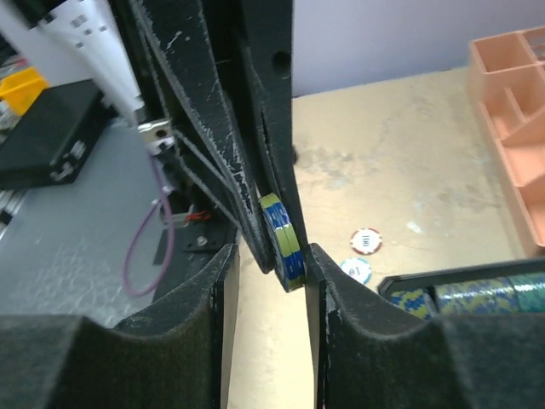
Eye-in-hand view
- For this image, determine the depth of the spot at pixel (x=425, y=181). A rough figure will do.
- 524 mm
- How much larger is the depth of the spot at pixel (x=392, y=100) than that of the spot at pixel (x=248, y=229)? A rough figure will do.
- 491 mm
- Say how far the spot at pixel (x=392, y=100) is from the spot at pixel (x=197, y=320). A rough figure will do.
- 648 mm
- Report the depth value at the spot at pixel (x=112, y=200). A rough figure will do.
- 693 mm
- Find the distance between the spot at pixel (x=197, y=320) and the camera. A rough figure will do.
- 71 mm
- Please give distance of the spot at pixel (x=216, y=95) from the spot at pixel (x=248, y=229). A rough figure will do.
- 54 mm
